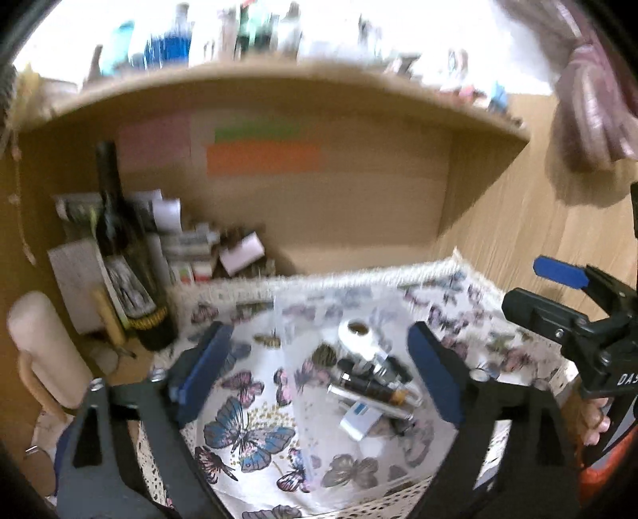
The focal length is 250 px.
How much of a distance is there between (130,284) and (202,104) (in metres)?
0.281

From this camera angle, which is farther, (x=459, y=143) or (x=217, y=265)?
(x=459, y=143)

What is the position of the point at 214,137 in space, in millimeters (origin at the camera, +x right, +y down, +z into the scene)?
(-180, -208, 357)

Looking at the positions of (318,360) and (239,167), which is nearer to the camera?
(318,360)

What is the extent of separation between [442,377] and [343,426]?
0.178 m

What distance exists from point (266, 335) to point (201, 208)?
25.4 centimetres

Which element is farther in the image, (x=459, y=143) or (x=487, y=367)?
(x=459, y=143)

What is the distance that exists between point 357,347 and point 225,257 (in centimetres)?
24.6

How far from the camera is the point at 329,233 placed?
1.639ft

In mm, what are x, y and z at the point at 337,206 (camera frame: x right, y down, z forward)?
(36, -102, 478)

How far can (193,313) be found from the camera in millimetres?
347

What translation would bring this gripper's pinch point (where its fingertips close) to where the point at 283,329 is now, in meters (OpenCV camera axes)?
(-0.053, 0.071, 0.218)

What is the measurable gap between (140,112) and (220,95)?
14.1cm

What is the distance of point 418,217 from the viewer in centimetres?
54.1

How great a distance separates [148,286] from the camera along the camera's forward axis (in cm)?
25.6

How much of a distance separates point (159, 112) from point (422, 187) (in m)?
0.547

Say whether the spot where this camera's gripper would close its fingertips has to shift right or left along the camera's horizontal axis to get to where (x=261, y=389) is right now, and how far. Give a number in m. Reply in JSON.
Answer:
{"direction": "left", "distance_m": 0.068}

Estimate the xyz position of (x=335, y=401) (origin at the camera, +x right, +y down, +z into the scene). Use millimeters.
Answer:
(19, 165, 248)

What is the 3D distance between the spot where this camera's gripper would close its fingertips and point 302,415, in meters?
0.170

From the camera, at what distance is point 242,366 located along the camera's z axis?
0.922ft

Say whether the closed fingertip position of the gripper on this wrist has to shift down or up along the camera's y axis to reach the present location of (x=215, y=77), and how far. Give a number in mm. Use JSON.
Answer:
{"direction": "up", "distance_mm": 202}

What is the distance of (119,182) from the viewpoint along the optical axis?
0.211 meters

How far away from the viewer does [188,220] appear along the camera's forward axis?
38.0 cm

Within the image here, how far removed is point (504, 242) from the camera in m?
0.375

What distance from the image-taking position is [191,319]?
34.4cm

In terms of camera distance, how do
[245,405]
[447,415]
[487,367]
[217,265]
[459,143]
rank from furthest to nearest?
1. [459,143]
2. [217,265]
3. [487,367]
4. [245,405]
5. [447,415]

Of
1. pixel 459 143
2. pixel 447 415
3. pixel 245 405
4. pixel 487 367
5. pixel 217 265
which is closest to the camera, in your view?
pixel 447 415
